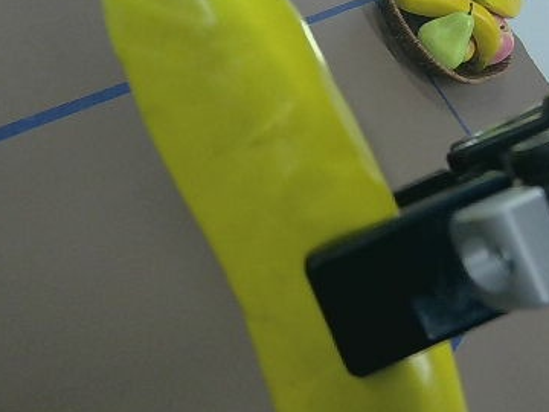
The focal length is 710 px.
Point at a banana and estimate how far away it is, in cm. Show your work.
Pixel: (249, 119)
Edge pixels: (205, 233), (375, 162)
Apparent size = √((375 - 205)² + (233 - 162)²) = 184 px
Actual size ≈ 4.0 cm
Depth = focal length × actual size / apparent size = 710 × 4.0 / 184 = 15.4 cm
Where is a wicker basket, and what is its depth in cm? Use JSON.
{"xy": [401, 23], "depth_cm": 98.3}
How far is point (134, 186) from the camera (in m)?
0.585
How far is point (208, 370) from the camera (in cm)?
54.9
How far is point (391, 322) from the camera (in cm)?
12.4
